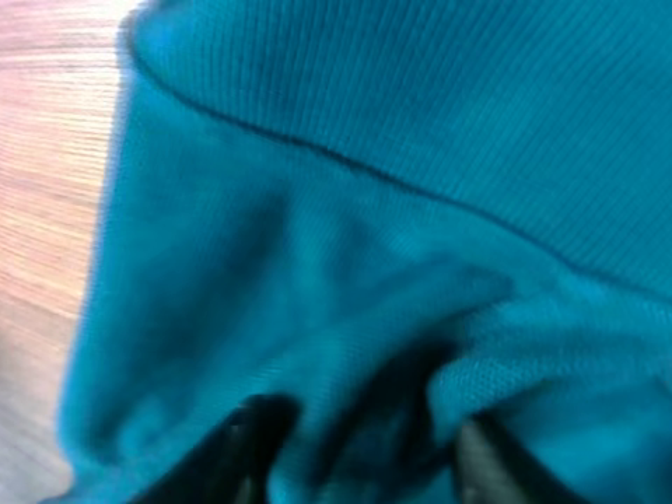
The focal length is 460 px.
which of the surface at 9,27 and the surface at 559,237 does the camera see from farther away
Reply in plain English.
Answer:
It's the surface at 9,27.
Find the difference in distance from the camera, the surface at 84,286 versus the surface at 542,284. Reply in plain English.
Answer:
Looks like 0.095 m.
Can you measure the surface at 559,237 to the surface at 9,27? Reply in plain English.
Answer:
0.229 m or so.
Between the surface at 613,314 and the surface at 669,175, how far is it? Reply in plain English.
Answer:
Just about 0.031 m.
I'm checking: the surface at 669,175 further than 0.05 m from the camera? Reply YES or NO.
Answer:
YES
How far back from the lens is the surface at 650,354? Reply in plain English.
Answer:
0.093 m.
